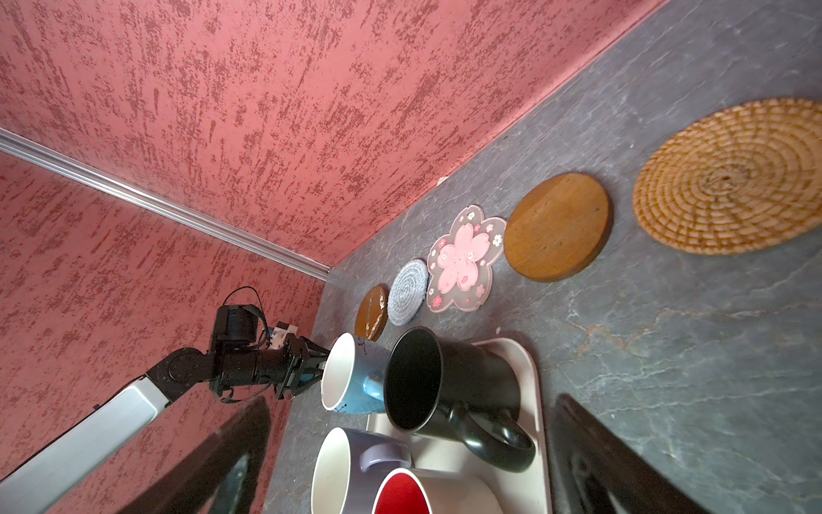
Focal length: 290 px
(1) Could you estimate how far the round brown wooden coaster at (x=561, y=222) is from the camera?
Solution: approx. 28.4cm
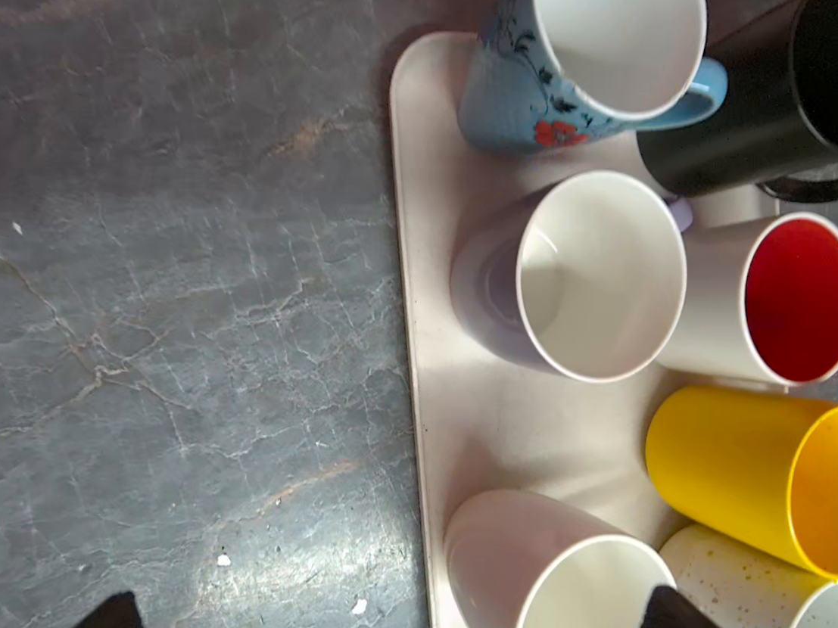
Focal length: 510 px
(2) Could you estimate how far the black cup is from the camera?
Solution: approx. 23.7cm
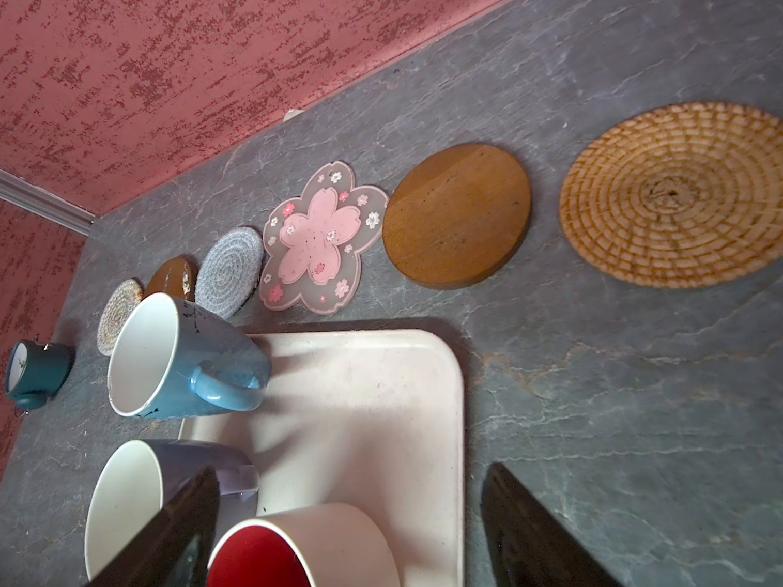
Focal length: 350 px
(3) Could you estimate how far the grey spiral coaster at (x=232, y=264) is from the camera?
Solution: approx. 39.4cm
